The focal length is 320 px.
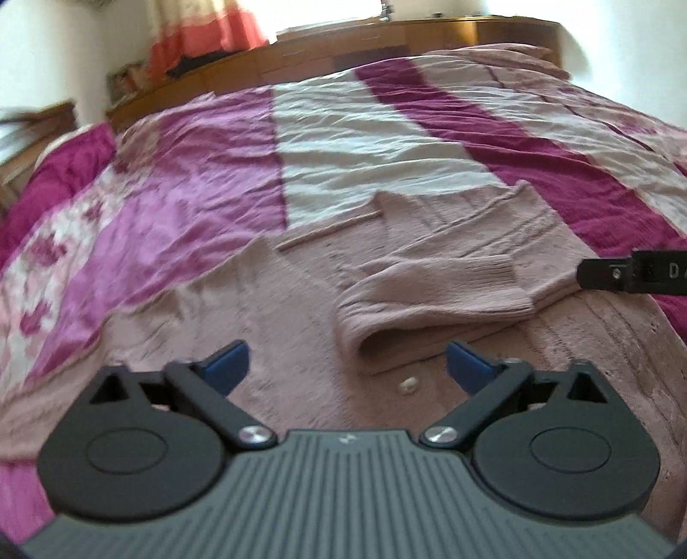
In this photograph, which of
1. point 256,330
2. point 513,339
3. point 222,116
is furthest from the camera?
point 222,116

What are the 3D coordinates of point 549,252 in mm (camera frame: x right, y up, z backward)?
(191, 12, -259)

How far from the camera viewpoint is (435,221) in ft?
1.112

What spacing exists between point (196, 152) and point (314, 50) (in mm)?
1706

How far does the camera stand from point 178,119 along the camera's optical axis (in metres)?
0.927

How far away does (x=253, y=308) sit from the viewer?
296mm

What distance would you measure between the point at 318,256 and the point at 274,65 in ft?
7.019

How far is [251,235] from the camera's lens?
0.407 metres

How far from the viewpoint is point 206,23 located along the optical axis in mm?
1699

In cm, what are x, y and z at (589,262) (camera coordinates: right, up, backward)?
(13.9, 0.1, -14.5)

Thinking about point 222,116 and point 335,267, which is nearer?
point 335,267

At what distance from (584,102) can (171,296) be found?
3.247ft

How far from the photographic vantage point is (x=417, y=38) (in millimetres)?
1973

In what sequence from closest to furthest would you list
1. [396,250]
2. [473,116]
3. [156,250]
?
[396,250] → [156,250] → [473,116]

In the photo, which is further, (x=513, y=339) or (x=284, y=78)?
(x=284, y=78)

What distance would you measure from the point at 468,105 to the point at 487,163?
12.39 inches

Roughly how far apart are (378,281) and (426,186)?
0.738 feet

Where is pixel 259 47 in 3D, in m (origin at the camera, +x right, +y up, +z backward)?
(-0.621, 1.530, -1.811)

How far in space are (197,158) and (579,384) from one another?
0.844 m

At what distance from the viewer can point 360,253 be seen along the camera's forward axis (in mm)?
328

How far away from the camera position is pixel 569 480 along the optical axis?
37mm

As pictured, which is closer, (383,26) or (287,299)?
(287,299)

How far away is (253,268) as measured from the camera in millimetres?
339
